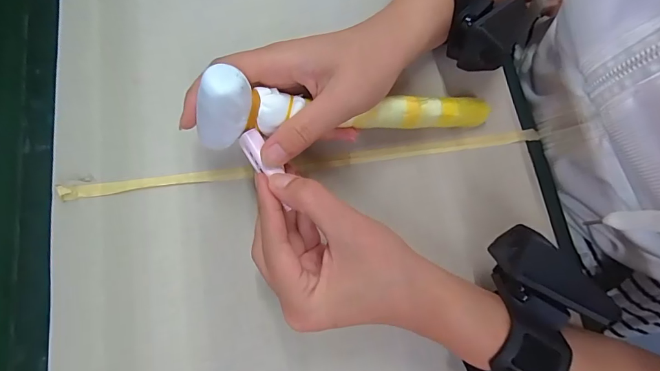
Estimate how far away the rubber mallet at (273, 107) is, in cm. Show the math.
Opposite edges: (196, 129), (487, 103)
Physical span ≈ 19.8 cm
Span in pixels = sqrt((487 - 196)^2 + (129 - 103)^2) = 292 px
Focal length ≈ 390 px
Depth = focal length * physical span / span in pixels = 390 * 19.8 / 292 = 26.4 cm
